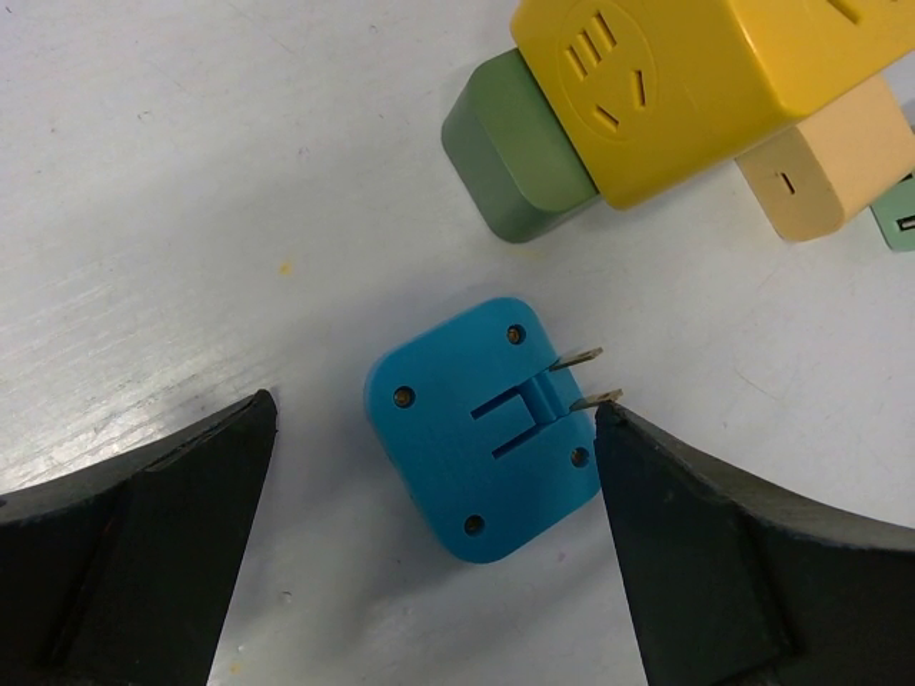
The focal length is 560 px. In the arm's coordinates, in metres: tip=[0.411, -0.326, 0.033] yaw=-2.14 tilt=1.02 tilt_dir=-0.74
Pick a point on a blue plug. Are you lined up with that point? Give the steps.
Blue plug: at (486, 446)
Where the gripper would land if it went straight down: (432, 413)
Offset right in the image ≈ 0.015 m
Offset up in the image ≈ -0.009 m
Image right, in the arm's axes = (cos(yaw), sin(yaw)) = (cos(-2.14), sin(-2.14)) = (-0.539, -0.842)
Image up, in the arm's axes = (-sin(yaw), cos(yaw)) = (0.842, -0.539)
Move = offset right · image right + offset up · image up = 0.015 · (-0.539, -0.842) + (-0.009) · (0.842, -0.539) = (-0.016, -0.008) m
New position = tip + move = (0.411, -0.326) + (-0.016, -0.008) = (0.395, -0.334) m
Distance to move = √((-0.016)² + (-0.008)²) = 0.018 m
Lined up (within 0.02 m)? 0.018 < 0.02, so yes
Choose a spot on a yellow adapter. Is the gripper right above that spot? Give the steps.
Yellow adapter: at (686, 86)
Where the gripper would land if it went straight down: (432, 413)
Offset right in the image ≈ 0.036 m
Offset up in the image ≈ 0.063 m
Image right, in the arm's axes = (cos(yaw), sin(yaw)) = (cos(-2.14), sin(-2.14)) = (-0.539, -0.842)
Image up, in the arm's axes = (-sin(yaw), cos(yaw)) = (0.842, -0.539)
Move = offset right · image right + offset up · image up = 0.036 · (-0.539, -0.842) + 0.063 · (0.842, -0.539) = (0.034, -0.064) m
New position = tip + move = (0.411, -0.326) + (0.034, -0.064) = (0.445, -0.390) m
Distance to move = √(0.034² + (-0.064)²) = 0.072 m
Lined up (within 0.02 m)? 0.072 ≥ 0.02, so no
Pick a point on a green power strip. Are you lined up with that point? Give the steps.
Green power strip: at (515, 143)
Where the gripper would land if it went straight down: (432, 413)
Offset right in the image ≈ 0.017 m
Offset up in the image ≈ 0.070 m
Image right, in the arm's axes = (cos(yaw), sin(yaw)) = (cos(-2.14), sin(-2.14)) = (-0.539, -0.842)
Image up, in the arm's axes = (-sin(yaw), cos(yaw)) = (0.842, -0.539)
Move = offset right · image right + offset up · image up = 0.017 · (-0.539, -0.842) + 0.070 · (0.842, -0.539) = (0.050, -0.052) m
New position = tip + move = (0.411, -0.326) + (0.050, -0.052) = (0.461, -0.378) m
Distance to move = √(0.050² + (-0.052)²) = 0.072 m
Lined up (within 0.02 m)? 0.072 ≥ 0.02, so no
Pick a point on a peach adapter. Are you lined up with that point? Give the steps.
Peach adapter: at (822, 172)
Where the gripper would land if it went straight down: (432, 413)
Offset right in the image ≈ 0.120 m
Offset up in the image ≈ 0.076 m
Image right, in the arm's axes = (cos(yaw), sin(yaw)) = (cos(-2.14), sin(-2.14)) = (-0.539, -0.842)
Image up, in the arm's axes = (-sin(yaw), cos(yaw)) = (0.842, -0.539)
Move = offset right · image right + offset up · image up = 0.120 · (-0.539, -0.842) + 0.076 · (0.842, -0.539) = (-0.001, -0.142) m
New position = tip + move = (0.411, -0.326) + (-0.001, -0.142) = (0.410, -0.468) m
Distance to move = √((-0.001)² + (-0.142)²) = 0.142 m
Lined up (within 0.02 m)? 0.142 ≥ 0.02, so no
